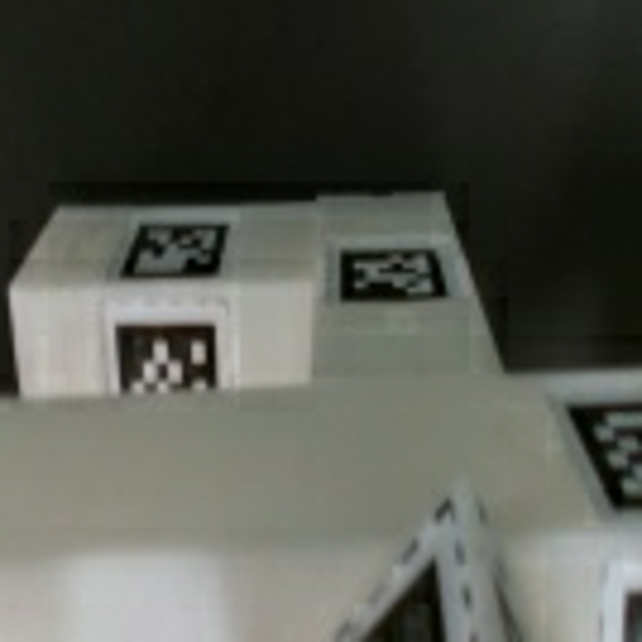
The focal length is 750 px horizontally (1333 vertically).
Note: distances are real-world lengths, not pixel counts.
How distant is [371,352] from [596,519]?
0.144 feet

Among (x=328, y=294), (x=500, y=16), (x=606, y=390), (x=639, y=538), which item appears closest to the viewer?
(x=639, y=538)

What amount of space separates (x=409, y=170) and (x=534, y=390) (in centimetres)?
7.6

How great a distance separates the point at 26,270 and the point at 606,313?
5.26 inches

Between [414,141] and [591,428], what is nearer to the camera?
[591,428]

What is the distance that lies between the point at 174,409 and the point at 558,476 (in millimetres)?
53

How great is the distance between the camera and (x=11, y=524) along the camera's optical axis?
9.1cm

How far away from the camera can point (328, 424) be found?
104 mm

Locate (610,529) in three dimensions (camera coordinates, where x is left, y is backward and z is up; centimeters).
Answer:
(-3.4, -8.6, -1.4)

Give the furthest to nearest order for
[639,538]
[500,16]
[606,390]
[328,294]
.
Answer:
1. [500,16]
2. [328,294]
3. [606,390]
4. [639,538]

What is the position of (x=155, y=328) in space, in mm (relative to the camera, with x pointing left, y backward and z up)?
(33, -154, -1)

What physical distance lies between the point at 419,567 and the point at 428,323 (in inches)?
2.13

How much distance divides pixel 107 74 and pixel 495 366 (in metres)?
0.103

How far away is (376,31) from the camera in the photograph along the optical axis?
0.573ft

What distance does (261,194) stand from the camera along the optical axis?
0.182 meters

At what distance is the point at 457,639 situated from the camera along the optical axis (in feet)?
0.225

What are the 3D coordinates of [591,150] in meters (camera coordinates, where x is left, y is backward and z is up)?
(-0.065, -0.178, 0.023)

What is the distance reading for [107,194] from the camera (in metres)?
0.182

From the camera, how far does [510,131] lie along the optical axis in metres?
0.178

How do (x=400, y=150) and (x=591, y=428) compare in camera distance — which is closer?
(x=591, y=428)

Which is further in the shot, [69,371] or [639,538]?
[69,371]

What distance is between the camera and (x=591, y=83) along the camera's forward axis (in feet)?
0.577

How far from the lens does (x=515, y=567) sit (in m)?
0.086
